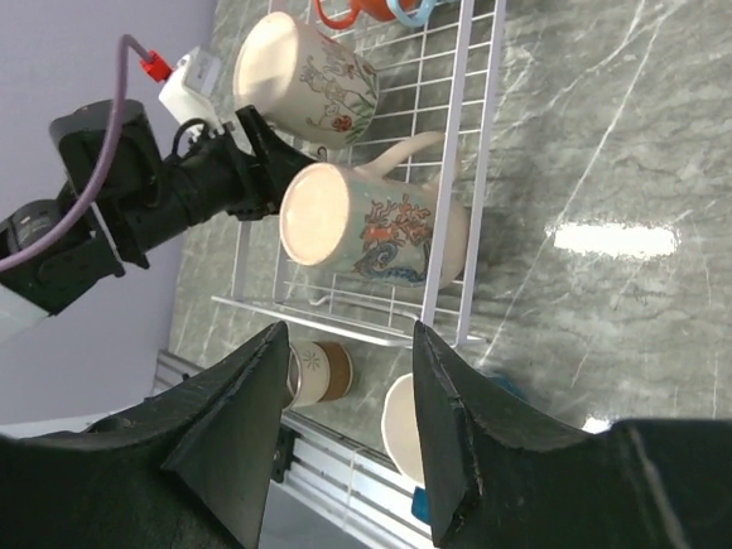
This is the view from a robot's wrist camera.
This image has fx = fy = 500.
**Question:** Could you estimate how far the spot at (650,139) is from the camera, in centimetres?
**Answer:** 38 centimetres

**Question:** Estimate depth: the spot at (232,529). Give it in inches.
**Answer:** 4 inches

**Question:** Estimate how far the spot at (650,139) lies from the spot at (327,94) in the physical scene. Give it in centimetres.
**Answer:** 28 centimetres

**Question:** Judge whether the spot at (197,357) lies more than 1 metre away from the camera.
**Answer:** no

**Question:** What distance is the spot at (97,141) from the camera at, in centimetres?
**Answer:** 34 centimetres

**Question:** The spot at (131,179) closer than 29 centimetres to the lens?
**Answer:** no

